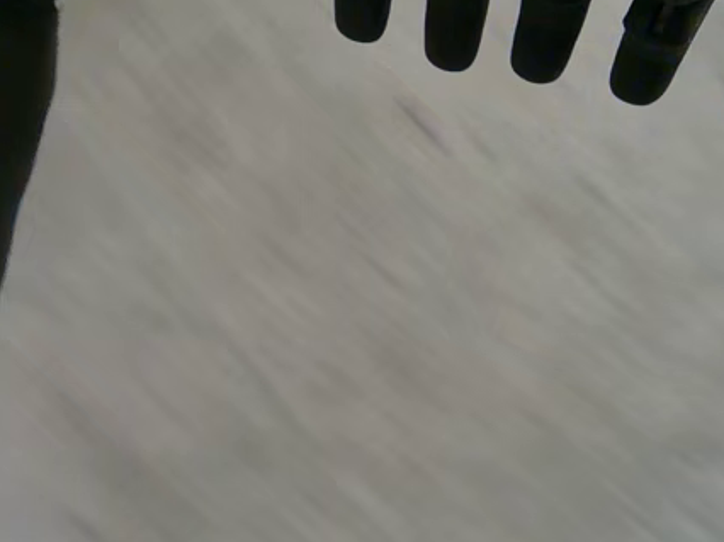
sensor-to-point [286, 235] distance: 607 mm
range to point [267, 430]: 570 mm
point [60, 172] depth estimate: 599 mm
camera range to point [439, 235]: 620 mm
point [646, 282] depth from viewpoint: 629 mm
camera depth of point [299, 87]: 637 mm
